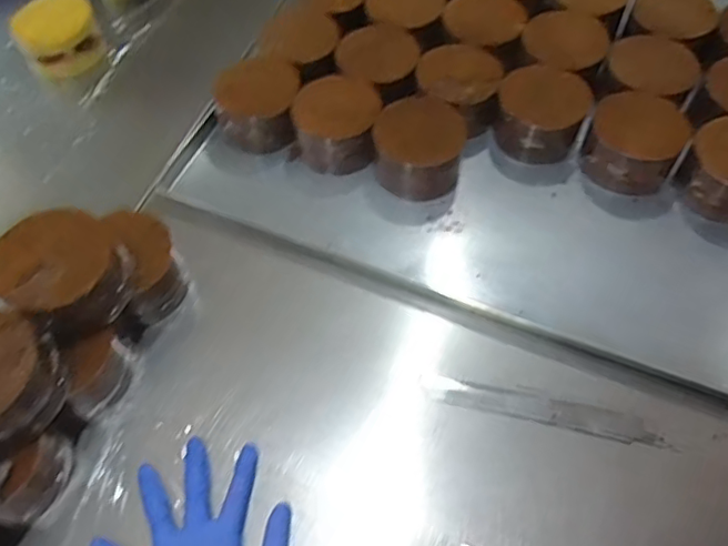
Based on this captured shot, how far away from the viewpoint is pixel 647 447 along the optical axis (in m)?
0.530

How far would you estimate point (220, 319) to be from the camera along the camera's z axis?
617 mm

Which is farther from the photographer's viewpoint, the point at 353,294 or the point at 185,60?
the point at 185,60

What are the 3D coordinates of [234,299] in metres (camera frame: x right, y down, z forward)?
(-0.129, 0.026, 0.624)

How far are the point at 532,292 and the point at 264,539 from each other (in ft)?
1.083

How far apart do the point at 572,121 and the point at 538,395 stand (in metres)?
0.294

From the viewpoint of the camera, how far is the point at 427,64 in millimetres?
703

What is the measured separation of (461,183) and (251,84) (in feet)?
0.819

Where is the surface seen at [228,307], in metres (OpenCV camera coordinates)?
(-0.135, 0.035, 0.621)

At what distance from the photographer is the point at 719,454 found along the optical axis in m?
0.523

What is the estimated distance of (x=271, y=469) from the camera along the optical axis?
1.743ft

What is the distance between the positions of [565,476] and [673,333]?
0.568 ft

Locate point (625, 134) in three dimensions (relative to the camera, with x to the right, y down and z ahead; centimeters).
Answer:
(26.7, -14.1, 63.8)

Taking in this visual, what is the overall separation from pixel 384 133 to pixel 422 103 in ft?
0.181

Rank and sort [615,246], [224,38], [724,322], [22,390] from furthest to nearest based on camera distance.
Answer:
[224,38], [615,246], [724,322], [22,390]

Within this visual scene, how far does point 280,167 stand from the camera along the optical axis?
0.699 m

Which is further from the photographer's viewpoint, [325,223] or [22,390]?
[325,223]

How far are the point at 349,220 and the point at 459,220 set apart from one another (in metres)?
0.116

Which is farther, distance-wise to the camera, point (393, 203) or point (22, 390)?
point (393, 203)

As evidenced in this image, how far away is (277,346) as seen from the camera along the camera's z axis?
0.599 meters

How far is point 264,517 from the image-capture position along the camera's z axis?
50.6 cm

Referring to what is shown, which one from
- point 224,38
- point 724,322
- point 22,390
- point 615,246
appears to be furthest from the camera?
point 224,38

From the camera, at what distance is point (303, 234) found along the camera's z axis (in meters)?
0.636
